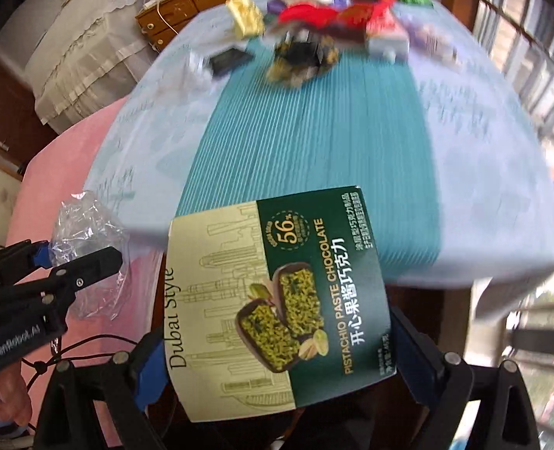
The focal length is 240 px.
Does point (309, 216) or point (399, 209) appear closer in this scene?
point (309, 216)

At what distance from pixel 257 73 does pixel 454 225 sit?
0.269 m

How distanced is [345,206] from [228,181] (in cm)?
13.1

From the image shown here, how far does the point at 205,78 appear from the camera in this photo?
26.0cm

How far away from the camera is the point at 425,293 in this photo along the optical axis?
0.681m

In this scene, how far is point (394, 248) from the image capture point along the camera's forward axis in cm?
15.4

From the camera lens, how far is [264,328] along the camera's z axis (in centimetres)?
8.2

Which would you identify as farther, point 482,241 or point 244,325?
point 482,241

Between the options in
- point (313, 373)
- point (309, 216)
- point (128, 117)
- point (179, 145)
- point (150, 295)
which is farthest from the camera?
point (150, 295)

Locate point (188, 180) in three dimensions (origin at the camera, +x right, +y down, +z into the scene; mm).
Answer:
(-86, -44, 217)

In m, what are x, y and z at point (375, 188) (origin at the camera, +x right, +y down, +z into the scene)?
(0.075, -0.029, 0.170)

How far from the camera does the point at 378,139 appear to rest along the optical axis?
0.183 metres

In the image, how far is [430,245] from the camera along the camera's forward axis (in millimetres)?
147

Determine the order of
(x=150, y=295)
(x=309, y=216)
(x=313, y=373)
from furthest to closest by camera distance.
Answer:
1. (x=150, y=295)
2. (x=309, y=216)
3. (x=313, y=373)

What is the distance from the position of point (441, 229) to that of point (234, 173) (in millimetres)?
177

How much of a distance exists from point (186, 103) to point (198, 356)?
297mm

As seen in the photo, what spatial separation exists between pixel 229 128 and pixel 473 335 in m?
0.611

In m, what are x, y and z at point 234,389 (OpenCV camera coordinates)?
(-0.017, 0.062, 0.073)

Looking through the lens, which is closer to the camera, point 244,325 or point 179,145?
point 244,325

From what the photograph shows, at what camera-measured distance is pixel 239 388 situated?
74mm

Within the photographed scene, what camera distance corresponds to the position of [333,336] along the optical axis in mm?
81

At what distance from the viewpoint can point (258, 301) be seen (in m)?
0.086

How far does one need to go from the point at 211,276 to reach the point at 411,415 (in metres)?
0.931
